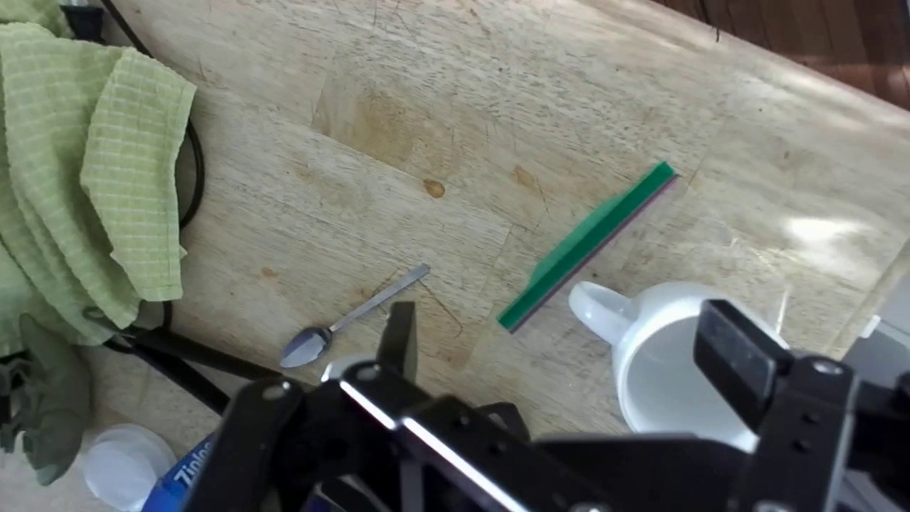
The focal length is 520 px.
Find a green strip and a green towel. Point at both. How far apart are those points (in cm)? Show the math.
Green strip: pixel (590, 244), depth ≈ 37.9 cm
Green towel: pixel (136, 170), depth ≈ 39.7 cm
Offset across the image ≈ 34.6 cm
Depth offset = 39.7 − 37.9 = 1.8 cm
Straight-line distance = √(offset across the image² + depth offset²) = √(34.6² + 1.8²) = 34.6 cm
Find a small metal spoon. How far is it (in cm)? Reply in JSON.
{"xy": [369, 305], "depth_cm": 41.7}
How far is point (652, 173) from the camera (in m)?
0.361
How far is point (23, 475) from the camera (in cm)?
52.7
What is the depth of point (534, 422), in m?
0.419
